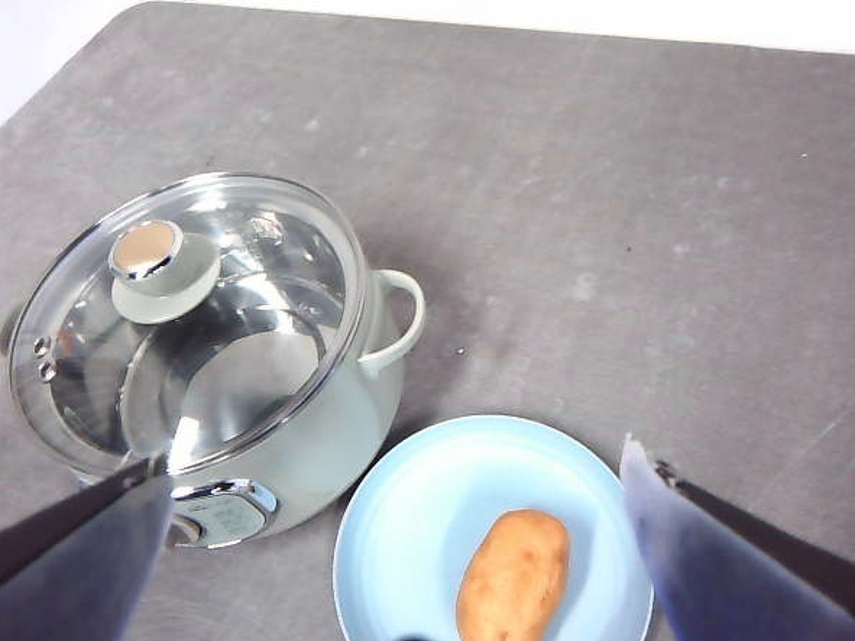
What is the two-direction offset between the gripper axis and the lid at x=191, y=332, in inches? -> To center the lid at x=191, y=332 on the tool axis, the gripper moves 6.7 in to the left and 4.3 in down.
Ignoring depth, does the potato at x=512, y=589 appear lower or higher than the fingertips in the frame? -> In the frame, the potato at x=512, y=589 appears lower than the fingertips.
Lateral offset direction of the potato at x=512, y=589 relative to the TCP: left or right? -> Right, that's it.
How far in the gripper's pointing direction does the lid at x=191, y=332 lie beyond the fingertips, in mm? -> Something like 380 mm.
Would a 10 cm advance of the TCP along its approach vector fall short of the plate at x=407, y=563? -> yes
